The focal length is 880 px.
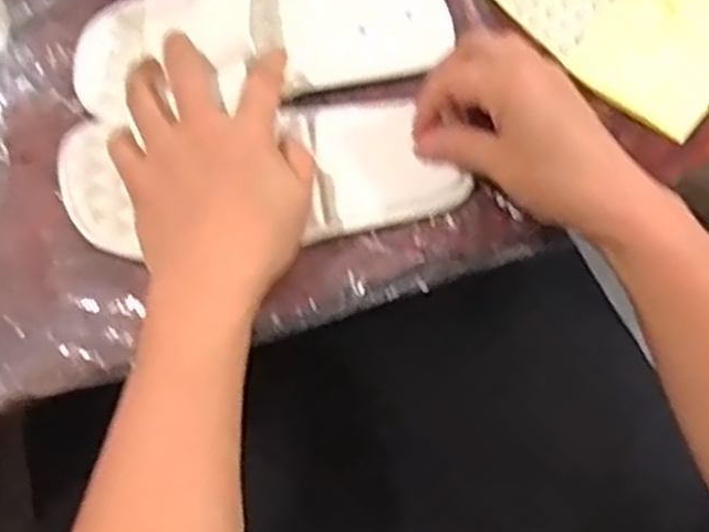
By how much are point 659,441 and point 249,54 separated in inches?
12.80

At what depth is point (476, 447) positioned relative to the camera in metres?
0.549

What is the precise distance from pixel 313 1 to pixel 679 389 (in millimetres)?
322

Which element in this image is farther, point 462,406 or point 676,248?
point 462,406

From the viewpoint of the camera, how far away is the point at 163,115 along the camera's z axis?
1.536 ft

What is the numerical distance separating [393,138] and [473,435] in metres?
0.191

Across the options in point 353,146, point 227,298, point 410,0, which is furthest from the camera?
point 410,0

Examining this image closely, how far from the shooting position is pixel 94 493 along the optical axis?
1.206ft

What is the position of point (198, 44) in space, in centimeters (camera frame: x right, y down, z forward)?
(-9.1, -12.9, 51.1)

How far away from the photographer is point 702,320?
1.458 ft

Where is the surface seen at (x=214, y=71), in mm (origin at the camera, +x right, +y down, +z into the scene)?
(-80, -110, 495)

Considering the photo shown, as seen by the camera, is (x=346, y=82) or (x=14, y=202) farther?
(x=346, y=82)

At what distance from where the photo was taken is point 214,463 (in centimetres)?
38.9

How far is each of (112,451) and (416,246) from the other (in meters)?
0.206

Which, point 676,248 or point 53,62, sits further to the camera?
point 53,62

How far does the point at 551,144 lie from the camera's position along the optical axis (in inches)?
18.00

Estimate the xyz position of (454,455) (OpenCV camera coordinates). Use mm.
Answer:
(62, 119, 550)

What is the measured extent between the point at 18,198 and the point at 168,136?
0.102 m

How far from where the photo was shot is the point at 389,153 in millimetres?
515

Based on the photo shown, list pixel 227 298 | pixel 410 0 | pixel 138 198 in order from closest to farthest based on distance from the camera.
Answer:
pixel 227 298, pixel 138 198, pixel 410 0

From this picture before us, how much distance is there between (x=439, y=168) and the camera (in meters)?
0.507

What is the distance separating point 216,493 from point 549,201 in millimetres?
224

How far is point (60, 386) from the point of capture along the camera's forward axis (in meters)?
0.448
